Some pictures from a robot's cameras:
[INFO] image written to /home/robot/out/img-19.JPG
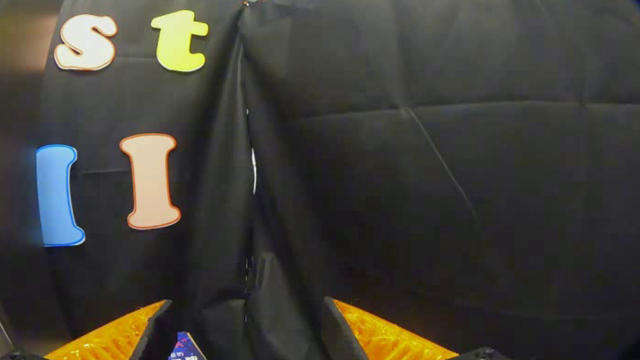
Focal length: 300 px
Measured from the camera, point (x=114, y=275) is 684 mm away.
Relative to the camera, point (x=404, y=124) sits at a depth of 529 mm.
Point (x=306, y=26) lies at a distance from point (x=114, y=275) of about 988 mm.
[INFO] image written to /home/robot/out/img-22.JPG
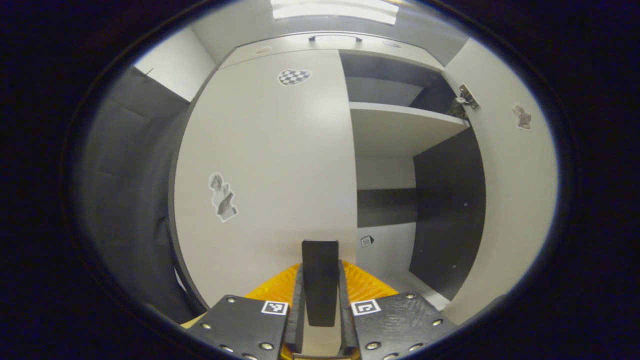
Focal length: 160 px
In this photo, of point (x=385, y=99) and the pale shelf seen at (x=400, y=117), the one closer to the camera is the pale shelf seen at (x=400, y=117).
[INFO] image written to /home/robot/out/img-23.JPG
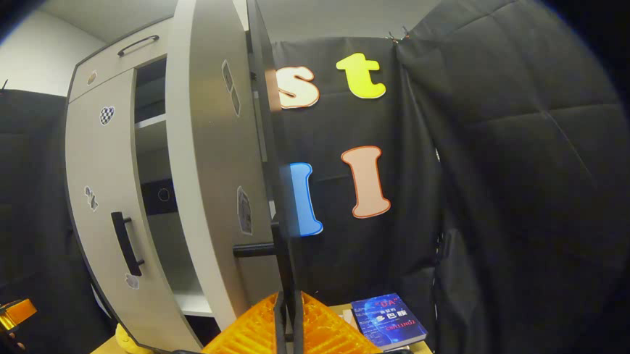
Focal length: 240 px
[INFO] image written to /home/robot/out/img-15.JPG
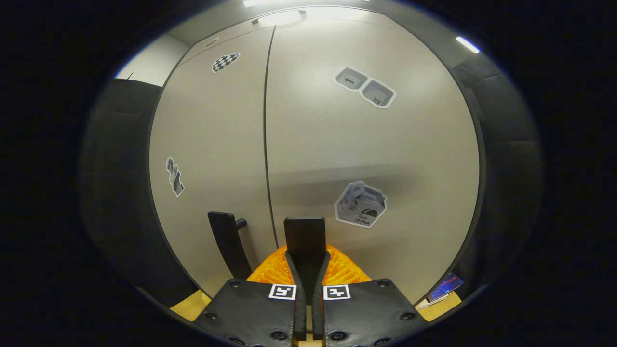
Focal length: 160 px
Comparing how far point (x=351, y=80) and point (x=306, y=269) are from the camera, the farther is point (x=351, y=80).
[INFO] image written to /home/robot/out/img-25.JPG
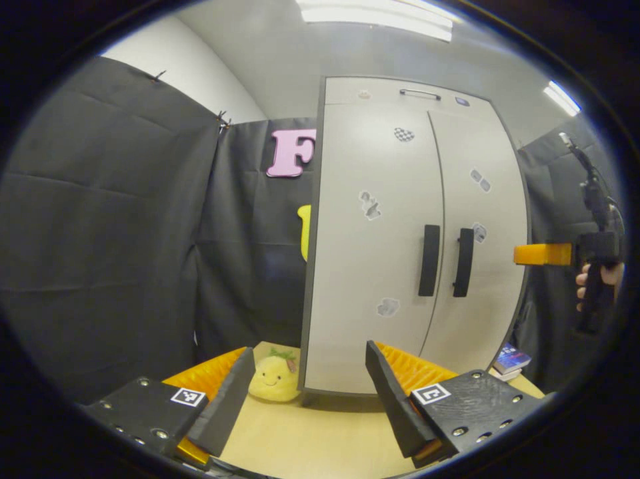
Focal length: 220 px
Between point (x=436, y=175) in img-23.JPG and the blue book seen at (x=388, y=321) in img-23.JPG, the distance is 698 mm.
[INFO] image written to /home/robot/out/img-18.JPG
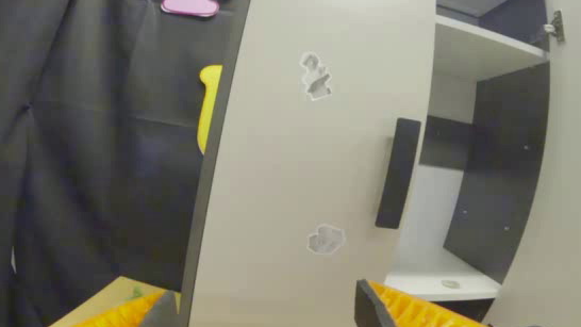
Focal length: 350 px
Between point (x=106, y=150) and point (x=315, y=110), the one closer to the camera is point (x=315, y=110).
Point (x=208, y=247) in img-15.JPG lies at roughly 160 mm from the camera.
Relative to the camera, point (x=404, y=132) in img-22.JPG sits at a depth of 281 mm.
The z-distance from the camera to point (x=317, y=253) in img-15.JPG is 105 mm.
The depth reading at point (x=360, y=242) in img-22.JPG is 456 mm.
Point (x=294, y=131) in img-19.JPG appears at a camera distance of 771 mm.
